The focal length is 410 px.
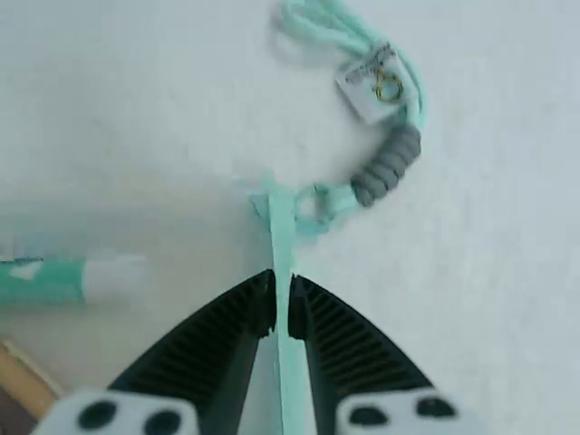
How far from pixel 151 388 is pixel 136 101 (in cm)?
15.2

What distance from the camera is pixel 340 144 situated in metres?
0.194

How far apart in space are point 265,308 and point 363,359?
42 millimetres

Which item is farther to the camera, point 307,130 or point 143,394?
point 307,130

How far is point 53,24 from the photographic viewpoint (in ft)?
0.648

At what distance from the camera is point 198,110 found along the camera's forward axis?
19.5cm

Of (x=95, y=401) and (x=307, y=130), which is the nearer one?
(x=95, y=401)

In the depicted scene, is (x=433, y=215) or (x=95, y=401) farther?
(x=433, y=215)

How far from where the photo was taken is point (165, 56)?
0.197m

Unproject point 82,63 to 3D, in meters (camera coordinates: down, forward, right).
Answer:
(-0.074, 0.196, -0.104)

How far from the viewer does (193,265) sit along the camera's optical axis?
0.187 metres

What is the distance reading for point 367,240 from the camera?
190 millimetres

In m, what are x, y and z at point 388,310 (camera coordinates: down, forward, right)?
(0.042, 0.187, 0.041)

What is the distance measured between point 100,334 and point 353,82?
0.540 feet

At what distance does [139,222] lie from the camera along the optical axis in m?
0.189

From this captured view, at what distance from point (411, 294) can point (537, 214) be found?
0.232 feet

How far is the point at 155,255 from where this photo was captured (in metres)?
0.187
